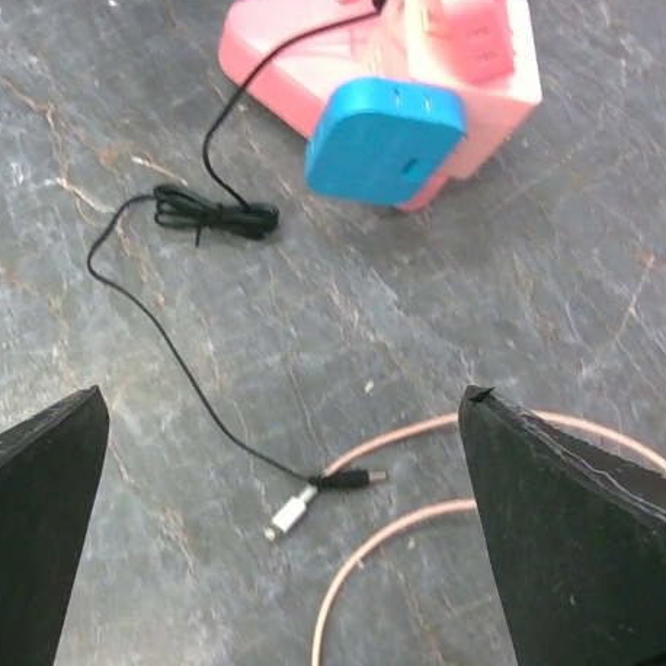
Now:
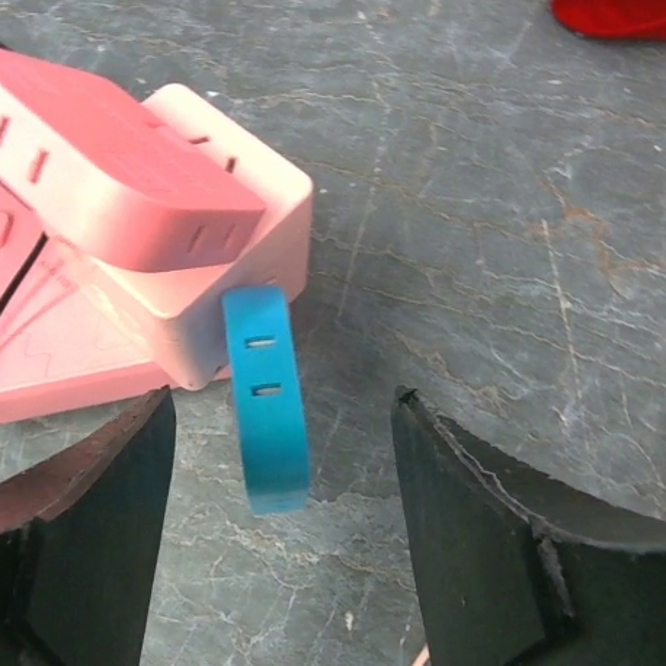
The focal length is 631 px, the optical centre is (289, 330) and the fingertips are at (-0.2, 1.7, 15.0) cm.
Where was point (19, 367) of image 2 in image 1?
[296, 65]
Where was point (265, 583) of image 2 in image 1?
[331, 330]
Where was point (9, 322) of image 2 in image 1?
[309, 45]
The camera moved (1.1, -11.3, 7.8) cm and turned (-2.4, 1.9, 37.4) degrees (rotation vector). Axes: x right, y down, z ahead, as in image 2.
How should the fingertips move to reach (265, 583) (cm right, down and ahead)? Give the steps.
In image 1: (331, 330)
Lens distortion: small
With the camera's turn undone = (331, 330) rotated by (2.4, -1.9, -37.4) degrees = (295, 286)
Shift in y = 286 - 583 = -297 px
Pixels from centre = 286 - 330 = -44 px
Depth = (focal length * move down - pixels from centre * move ahead) / shift = (631 * (-11.3) - (-44) * 7.8) / (-297) = (-7130.3 - (-343.2)) / (-297) = -6787.1 / (-297) = 22.9 cm
Right of the camera = (x - centre x) * depth / focal length = (265 - 289) * 22.9 / 631 = -0.9 cm
Down from the camera = (y - centre y) * depth / focal length = (583 - 330) * 22.9 / 631 = 9.2 cm
From the fingertips = (right, down, depth) - fingertips = (-0.9, 9.2, 22.9) - (-0.2, 1.7, 15.0) = (-0.7, 7.5, 7.9) cm
Would closing now pinch that exact spot? no
